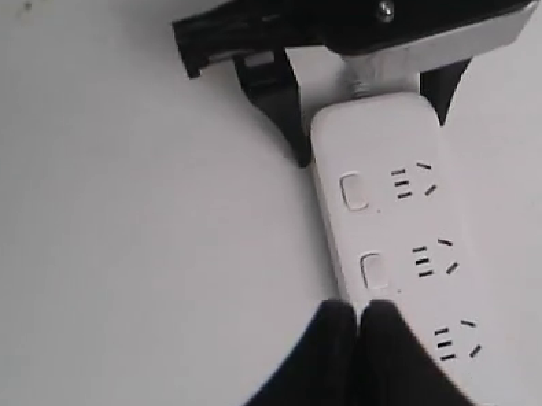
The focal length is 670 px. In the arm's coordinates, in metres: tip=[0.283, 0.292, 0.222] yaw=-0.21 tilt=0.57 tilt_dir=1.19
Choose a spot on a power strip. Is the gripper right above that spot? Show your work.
Power strip: pixel (399, 244)
Where the gripper would land: (288, 351)
Gap right in the picture ~ 0.052 m
Gap up in the picture ~ 0.053 m
Picture right, in the arm's axes = (cos(yaw), sin(yaw)) = (cos(-0.21), sin(-0.21)) = (0.978, -0.208)
Picture up, in the arm's axes = (-sin(yaw), cos(yaw)) = (0.208, 0.978)
Move = gap right * picture right + gap up * picture up = 0.052 * (0.978, -0.208) + 0.053 * (0.208, 0.978) = (0.062, 0.041) m
New position = tip + move = (0.283, 0.292) + (0.062, 0.041) = (0.345, 0.333) m
Distance to move = sqrt(0.062**2 + 0.041**2) = 0.074 m
Lined up (within 0.02 m)? 0.074 >= 0.02, so no
